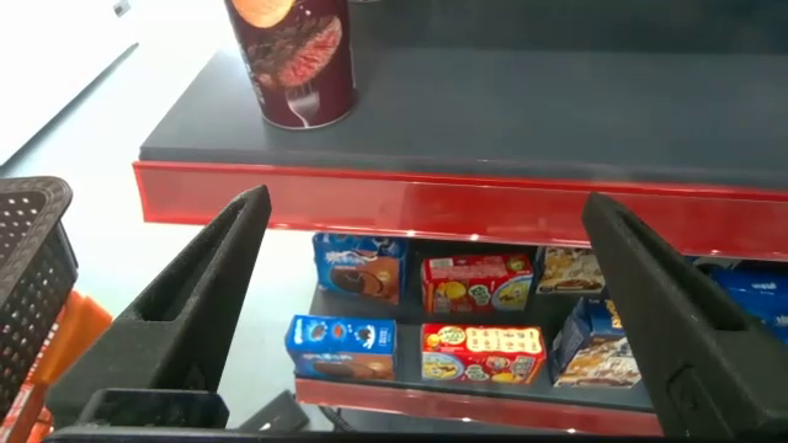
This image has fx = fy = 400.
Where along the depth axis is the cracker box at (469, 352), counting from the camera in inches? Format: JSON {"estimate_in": 19.0}
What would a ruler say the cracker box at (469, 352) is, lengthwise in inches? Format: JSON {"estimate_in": 5.8}
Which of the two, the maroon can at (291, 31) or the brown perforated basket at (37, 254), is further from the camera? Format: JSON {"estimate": "brown perforated basket"}
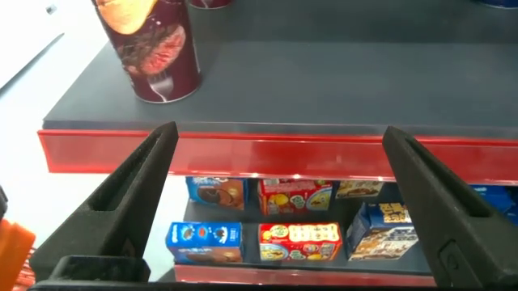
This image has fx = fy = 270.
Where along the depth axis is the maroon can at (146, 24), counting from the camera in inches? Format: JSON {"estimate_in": 7.2}
